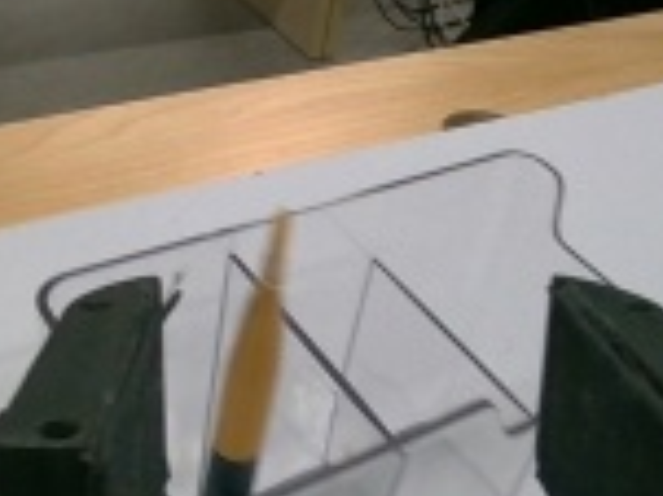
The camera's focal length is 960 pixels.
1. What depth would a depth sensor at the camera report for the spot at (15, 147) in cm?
41.0 cm
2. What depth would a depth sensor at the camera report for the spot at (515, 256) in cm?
24.2 cm
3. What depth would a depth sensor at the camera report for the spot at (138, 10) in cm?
180.0 cm
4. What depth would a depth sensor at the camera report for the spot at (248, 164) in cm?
43.0 cm
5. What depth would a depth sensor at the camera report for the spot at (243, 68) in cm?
170.2 cm
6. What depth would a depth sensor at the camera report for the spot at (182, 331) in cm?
19.7 cm
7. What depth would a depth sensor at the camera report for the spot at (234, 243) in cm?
19.7 cm
